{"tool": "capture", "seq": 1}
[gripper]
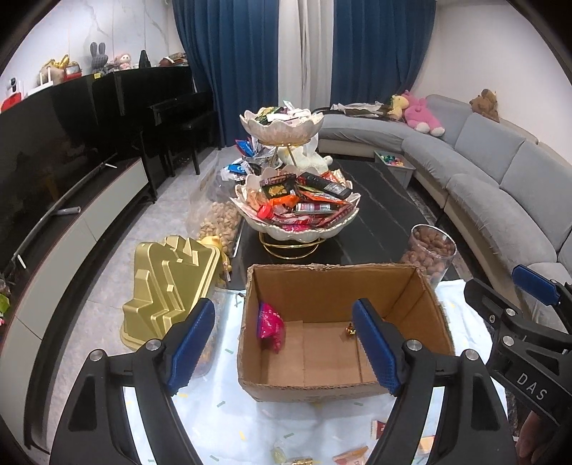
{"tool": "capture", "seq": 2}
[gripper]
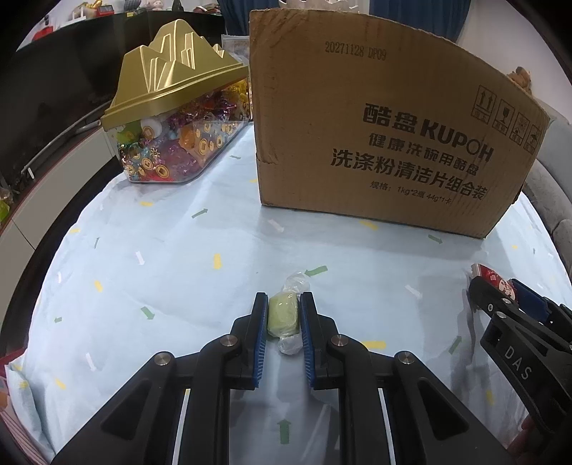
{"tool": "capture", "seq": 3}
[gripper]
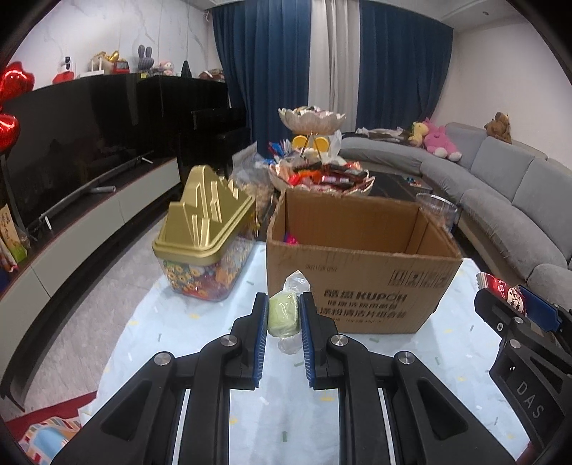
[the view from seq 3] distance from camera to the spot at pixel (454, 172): 47.0 inches
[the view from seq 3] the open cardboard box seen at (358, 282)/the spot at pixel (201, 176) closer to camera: the open cardboard box seen at (358, 282)
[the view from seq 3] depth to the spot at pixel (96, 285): 33.7 inches
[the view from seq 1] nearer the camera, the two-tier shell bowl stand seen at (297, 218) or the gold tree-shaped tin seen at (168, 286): the gold tree-shaped tin
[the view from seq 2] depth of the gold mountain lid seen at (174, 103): 5.8 inches
